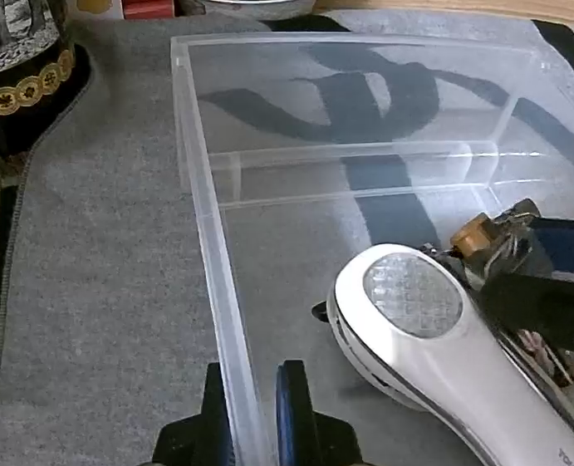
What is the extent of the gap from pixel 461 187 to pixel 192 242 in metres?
0.14

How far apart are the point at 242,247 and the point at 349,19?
0.660 ft

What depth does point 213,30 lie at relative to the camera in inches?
11.08

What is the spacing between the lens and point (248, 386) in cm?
10.0

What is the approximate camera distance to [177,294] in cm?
19.8

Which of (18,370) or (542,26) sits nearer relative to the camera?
(18,370)

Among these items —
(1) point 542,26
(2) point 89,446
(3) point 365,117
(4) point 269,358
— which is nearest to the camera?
(2) point 89,446

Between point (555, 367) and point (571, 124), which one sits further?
point (571, 124)

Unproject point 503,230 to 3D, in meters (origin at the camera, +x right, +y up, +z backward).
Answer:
(0.084, 0.001, -0.186)

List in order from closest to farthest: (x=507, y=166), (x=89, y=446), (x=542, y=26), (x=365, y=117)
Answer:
(x=89, y=446)
(x=365, y=117)
(x=507, y=166)
(x=542, y=26)

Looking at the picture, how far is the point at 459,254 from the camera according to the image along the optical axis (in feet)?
0.63

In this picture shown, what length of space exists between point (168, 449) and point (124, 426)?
8.6cm

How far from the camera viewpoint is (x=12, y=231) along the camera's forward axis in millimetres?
203

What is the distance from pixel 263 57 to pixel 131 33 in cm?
12.3

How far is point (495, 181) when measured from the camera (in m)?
0.25

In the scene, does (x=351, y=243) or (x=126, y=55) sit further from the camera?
(x=126, y=55)

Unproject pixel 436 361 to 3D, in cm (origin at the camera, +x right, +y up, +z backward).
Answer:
(4.6, -3.9, -14.9)

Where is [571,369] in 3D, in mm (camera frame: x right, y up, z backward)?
(112, -52, -173)

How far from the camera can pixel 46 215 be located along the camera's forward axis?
0.21 meters

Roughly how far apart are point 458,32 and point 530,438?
31.7 cm

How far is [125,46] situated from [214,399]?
22.7 cm

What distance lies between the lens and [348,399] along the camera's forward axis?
0.18m

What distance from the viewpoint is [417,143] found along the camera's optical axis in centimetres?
23.7
